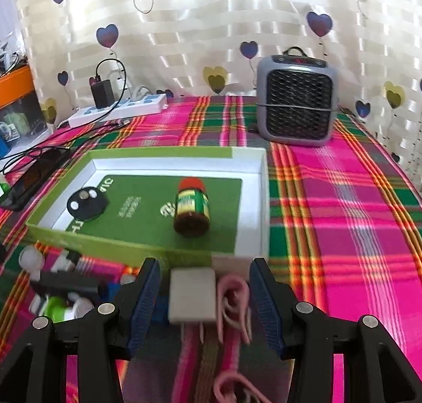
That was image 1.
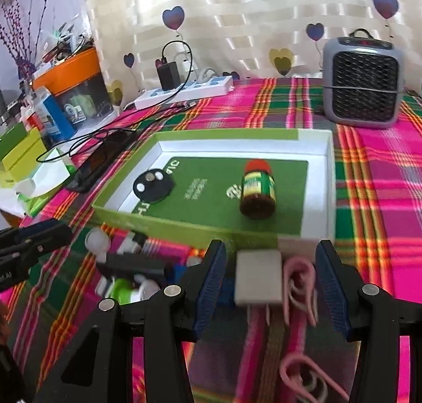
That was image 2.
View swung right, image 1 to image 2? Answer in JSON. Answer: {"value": "no"}
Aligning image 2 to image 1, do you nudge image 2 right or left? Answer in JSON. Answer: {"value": "left"}
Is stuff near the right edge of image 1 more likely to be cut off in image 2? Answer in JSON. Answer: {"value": "yes"}
